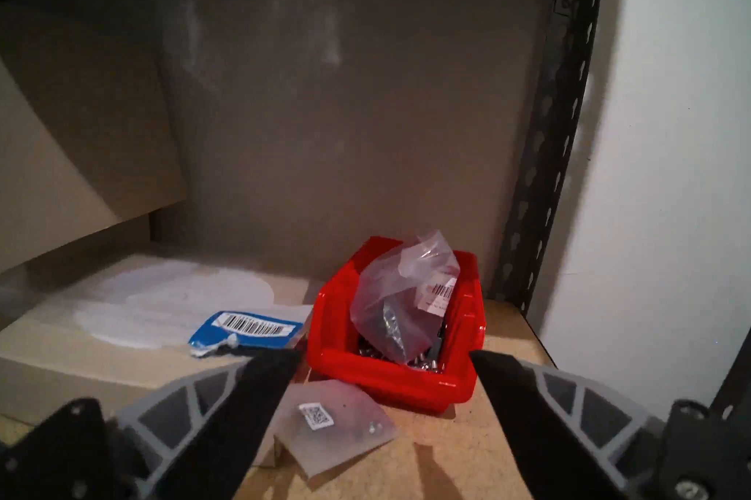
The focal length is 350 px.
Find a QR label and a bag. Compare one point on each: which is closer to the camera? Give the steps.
QR label: pixel (317, 417), depth ≈ 17.2 cm
Bag: pixel (407, 284), depth ≈ 21.5 cm
Comparison: 17.2 < 21.5
Closer: QR label
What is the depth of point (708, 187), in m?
0.390
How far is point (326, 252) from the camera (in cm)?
44.2
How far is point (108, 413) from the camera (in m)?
0.157
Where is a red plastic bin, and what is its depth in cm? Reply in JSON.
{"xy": [391, 382], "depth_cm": 21.4}
